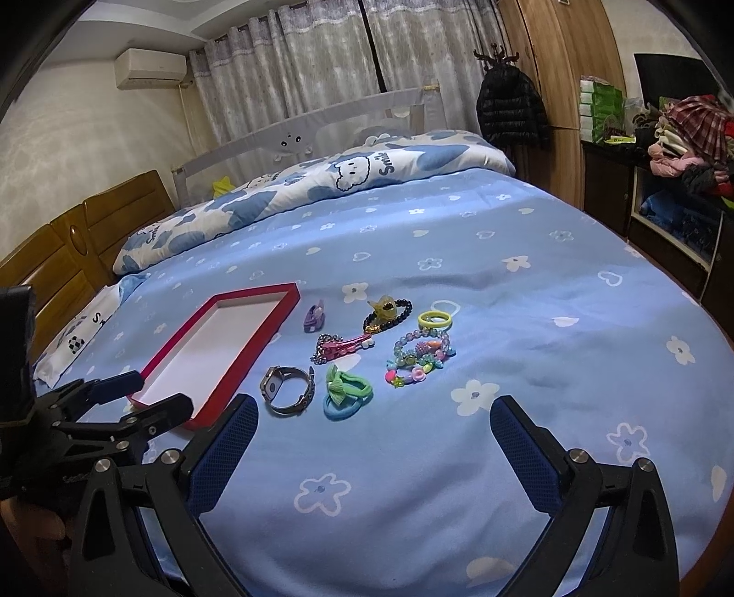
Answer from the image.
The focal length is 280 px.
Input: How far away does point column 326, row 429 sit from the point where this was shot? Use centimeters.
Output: 23.8
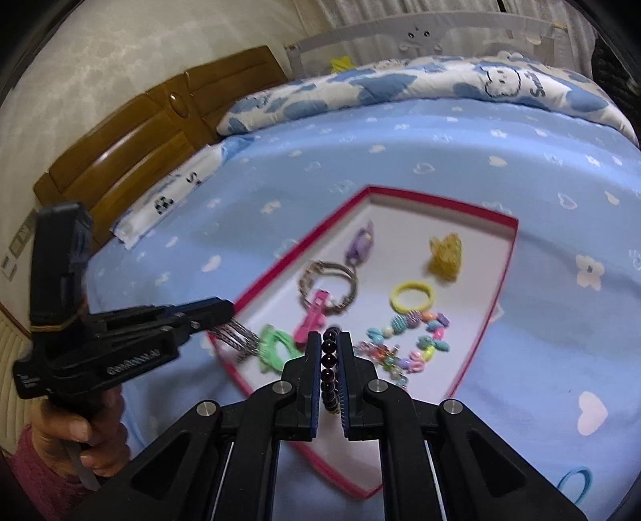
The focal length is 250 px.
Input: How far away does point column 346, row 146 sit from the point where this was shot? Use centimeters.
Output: 52.5
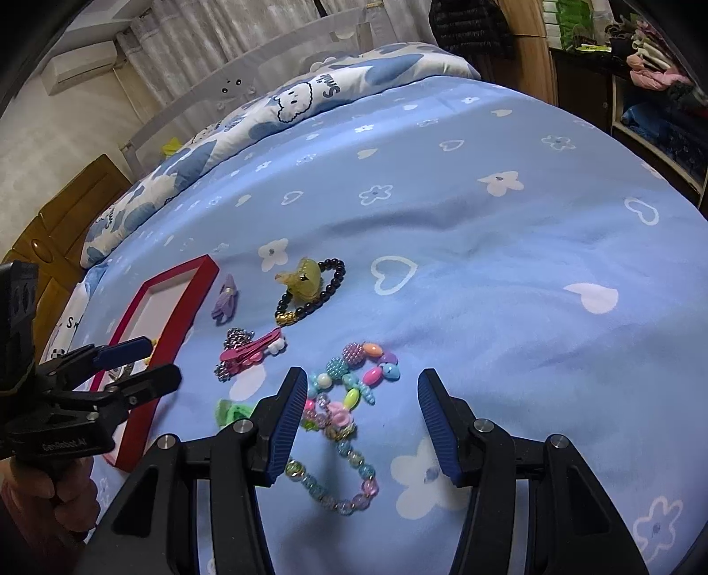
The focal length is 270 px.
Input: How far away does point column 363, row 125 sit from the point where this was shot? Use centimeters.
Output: 50.6
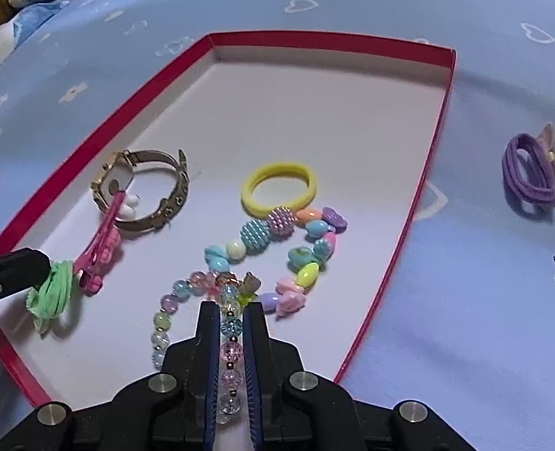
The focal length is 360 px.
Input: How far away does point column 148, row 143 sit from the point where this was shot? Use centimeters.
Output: 24.7
